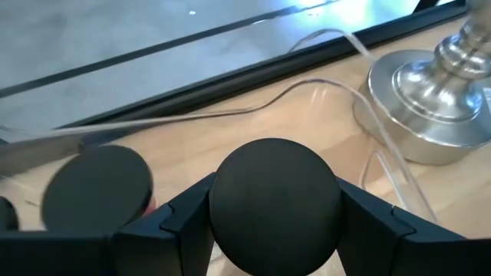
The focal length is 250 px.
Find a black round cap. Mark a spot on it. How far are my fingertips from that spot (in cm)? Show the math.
Where the fingertips would meet: at (270, 183), depth: about 11.0 cm
Black round cap: at (275, 192), depth: about 8.4 cm
Ahead = object depth - fingertip depth = 8.4 - 11.0 = -2.6 cm
Right of the fingertips: about -0.1 cm
Down from the fingertips: about -0.2 cm
Distance = sqrt(ahead^2 + right^2 + down^2) = sqrt((-2.6)^2 + (-0.1)^2 + (-0.2)^2) = 2.6 cm
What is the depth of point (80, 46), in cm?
158.8
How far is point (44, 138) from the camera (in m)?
0.229
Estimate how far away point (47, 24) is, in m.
1.708
